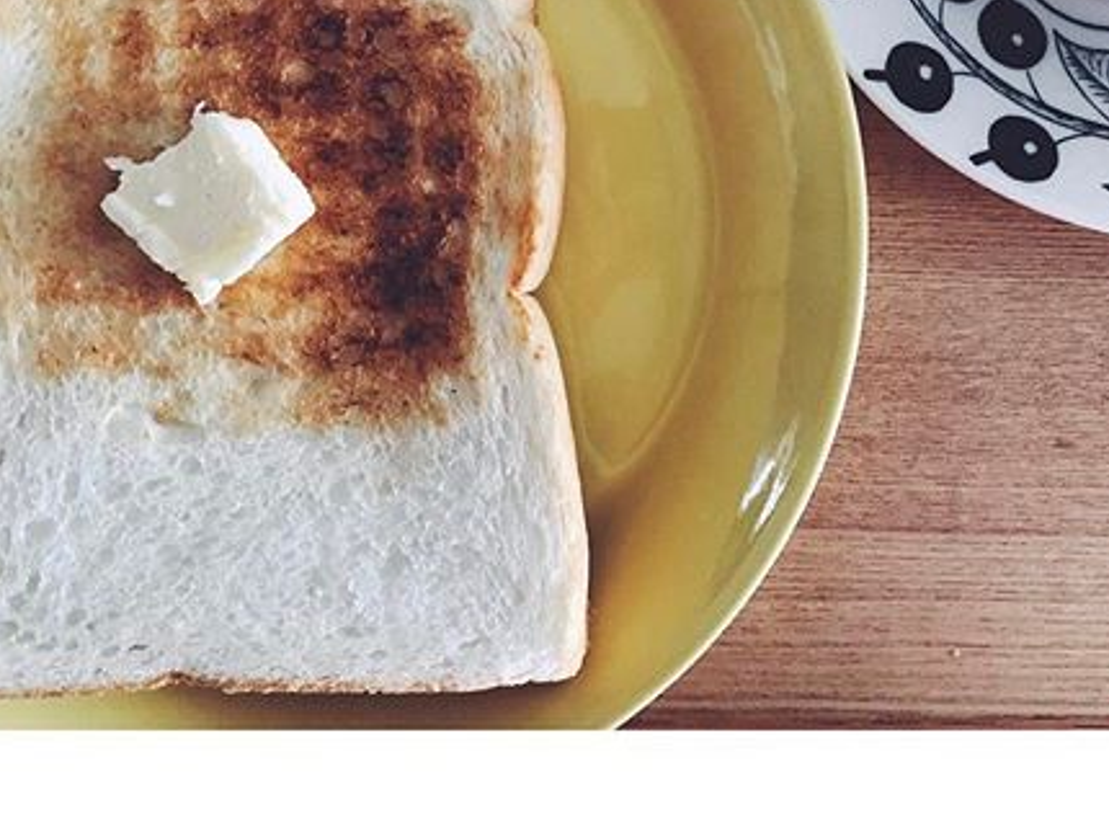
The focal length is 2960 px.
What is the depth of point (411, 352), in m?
0.533
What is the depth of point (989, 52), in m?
0.530
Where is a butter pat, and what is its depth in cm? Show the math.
Location: (210, 202)
Edges: (117, 223), (303, 181)
Size in the image = √((303 - 117)² + (223 - 181)²) = 191 px
Real size ≈ 3.3 cm
Distance = focal length × real size / size in the image = 2960 × 3.3 / 191 = 51.1 cm
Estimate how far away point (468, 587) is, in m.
0.528
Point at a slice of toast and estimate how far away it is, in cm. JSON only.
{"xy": [305, 365], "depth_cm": 53.2}
